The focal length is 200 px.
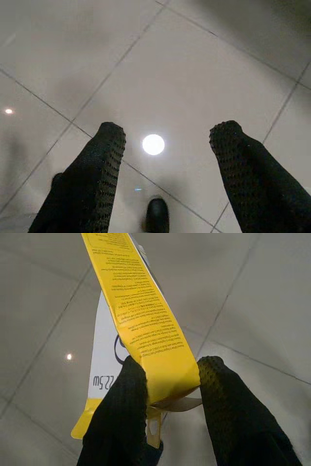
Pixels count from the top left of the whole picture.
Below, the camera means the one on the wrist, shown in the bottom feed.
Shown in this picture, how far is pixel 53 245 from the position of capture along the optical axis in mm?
908

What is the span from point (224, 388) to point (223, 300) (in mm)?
677

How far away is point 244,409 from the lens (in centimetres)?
6.3

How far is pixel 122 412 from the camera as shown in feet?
0.209

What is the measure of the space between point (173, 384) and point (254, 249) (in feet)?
2.655

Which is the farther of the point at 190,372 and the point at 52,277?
the point at 52,277

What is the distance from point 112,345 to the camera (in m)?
0.144

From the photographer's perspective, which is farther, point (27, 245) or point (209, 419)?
point (27, 245)

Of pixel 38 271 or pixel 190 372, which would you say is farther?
pixel 38 271

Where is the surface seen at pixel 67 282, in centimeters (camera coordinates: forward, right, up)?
(85.5, -38.9, 29.1)

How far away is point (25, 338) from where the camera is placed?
86.0cm

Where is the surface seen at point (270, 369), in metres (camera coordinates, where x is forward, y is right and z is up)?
(0.600, 0.349, -0.063)

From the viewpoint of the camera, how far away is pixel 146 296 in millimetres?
123

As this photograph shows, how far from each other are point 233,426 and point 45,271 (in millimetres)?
1064

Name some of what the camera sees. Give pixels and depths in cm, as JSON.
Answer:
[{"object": "flattened yellow carton", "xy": [146, 326], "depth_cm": 10.8}]

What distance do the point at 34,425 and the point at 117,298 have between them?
0.818 meters

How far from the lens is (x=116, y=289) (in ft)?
0.395

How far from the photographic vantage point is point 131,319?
109 millimetres
